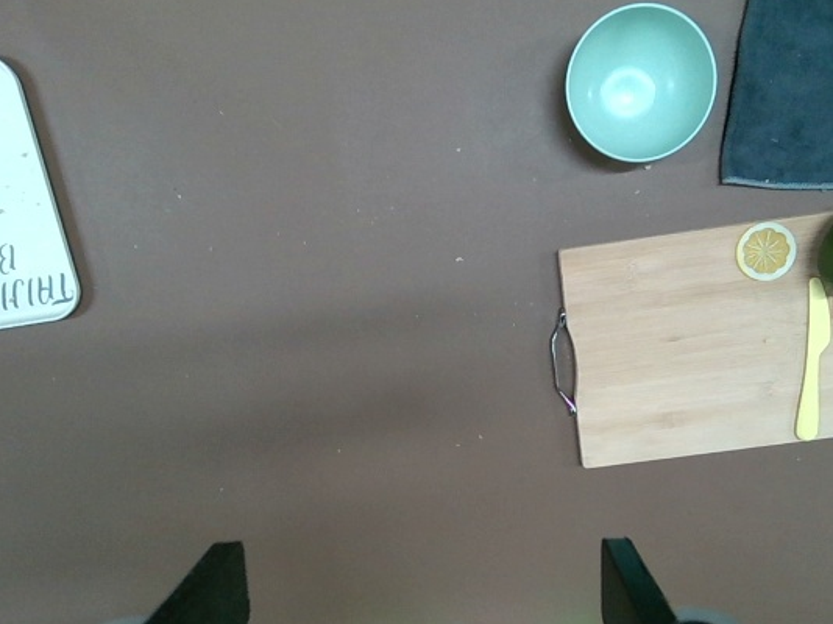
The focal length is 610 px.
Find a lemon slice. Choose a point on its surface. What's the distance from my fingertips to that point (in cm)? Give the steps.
Where the fingertips would meet: at (425, 549), depth ~ 16.4 cm
Lemon slice: at (768, 248), depth ~ 60.0 cm
Forward = object depth - fingertip depth = 60.0 - 16.4 = 43.6 cm
Right of the fingertips ~ 31.4 cm
Down from the fingertips ~ -14.1 cm
Total distance = sqrt(forward**2 + right**2 + down**2) = sqrt(43.6**2 + 31.4**2 + (-14.1)**2) = 55.5 cm
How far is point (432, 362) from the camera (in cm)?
64.2
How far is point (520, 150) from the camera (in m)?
0.596
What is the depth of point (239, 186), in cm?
60.9
